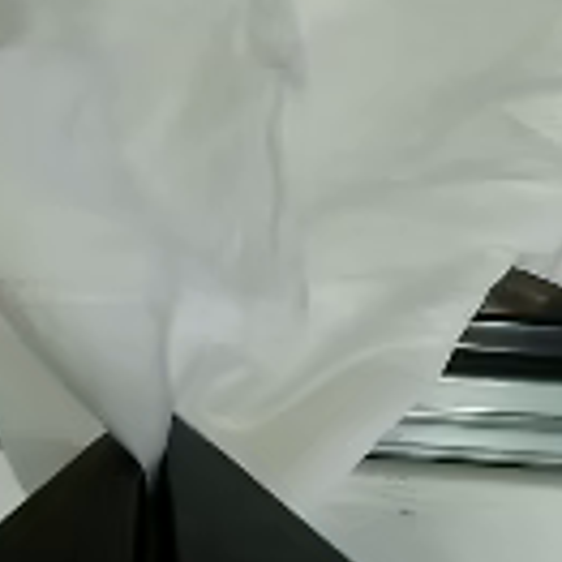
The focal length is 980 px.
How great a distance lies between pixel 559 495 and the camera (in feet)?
1.461

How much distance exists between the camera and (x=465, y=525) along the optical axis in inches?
17.49

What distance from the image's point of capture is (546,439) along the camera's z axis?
438 millimetres

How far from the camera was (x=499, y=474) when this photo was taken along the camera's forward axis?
0.440 m

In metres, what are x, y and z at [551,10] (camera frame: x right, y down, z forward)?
(0.096, -0.097, 0.377)

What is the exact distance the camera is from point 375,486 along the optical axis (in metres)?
0.436

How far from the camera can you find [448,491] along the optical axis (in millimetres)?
440

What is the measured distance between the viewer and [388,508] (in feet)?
1.439

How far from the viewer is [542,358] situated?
1.407 feet

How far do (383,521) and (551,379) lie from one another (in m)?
0.093

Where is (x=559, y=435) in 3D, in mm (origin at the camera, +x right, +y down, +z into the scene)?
(118, 66, 438)

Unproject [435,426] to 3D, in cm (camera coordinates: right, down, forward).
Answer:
(6.5, 6.3, 43.2)

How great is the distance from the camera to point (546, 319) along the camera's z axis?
0.425 metres
